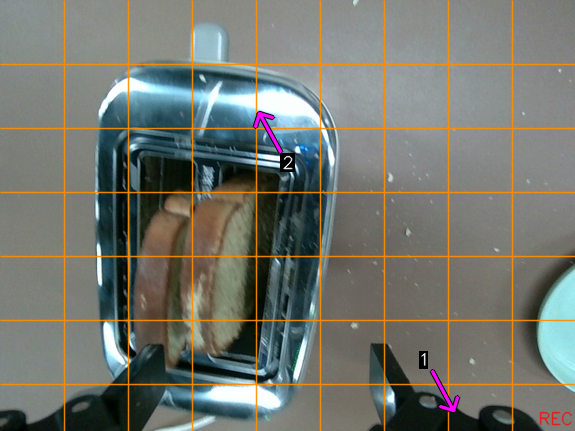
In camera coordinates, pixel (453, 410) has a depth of 11 cm.
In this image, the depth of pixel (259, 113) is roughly 20 cm.
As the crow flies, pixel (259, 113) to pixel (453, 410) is 16 cm.
